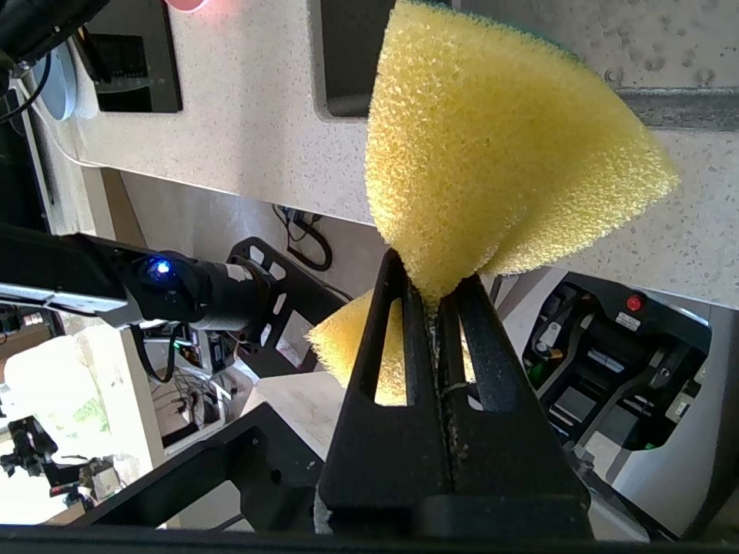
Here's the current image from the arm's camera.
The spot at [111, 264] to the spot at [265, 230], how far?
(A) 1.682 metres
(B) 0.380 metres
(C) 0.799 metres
A
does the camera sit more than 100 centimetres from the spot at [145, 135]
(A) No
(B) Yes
A
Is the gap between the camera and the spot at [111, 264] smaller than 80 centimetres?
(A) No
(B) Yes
B
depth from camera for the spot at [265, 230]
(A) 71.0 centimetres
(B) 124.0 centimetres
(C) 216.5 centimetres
C
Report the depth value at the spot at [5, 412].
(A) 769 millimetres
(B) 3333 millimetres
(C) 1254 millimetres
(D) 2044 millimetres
D
